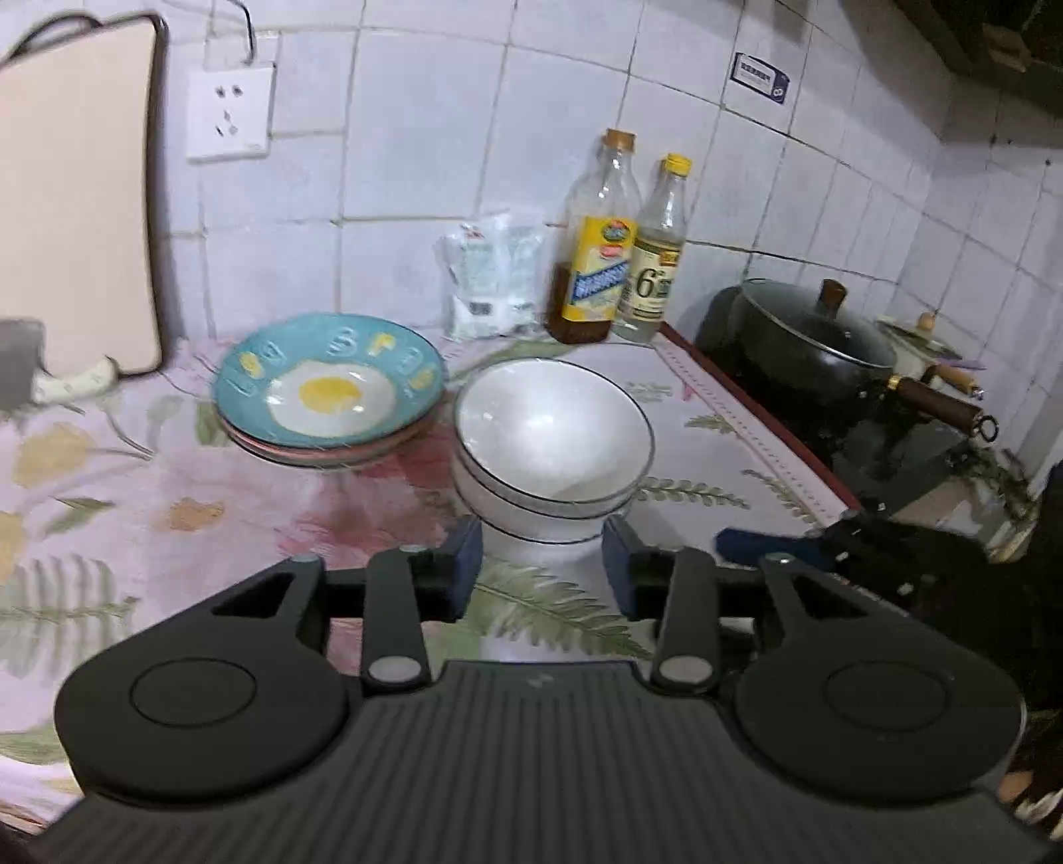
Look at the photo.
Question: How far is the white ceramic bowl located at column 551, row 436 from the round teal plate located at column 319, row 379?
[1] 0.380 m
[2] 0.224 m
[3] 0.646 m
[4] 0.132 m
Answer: 2

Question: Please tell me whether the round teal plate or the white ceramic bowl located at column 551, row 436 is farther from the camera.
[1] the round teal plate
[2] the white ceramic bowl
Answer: 1

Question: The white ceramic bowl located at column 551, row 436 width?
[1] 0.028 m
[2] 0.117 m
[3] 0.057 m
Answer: 2

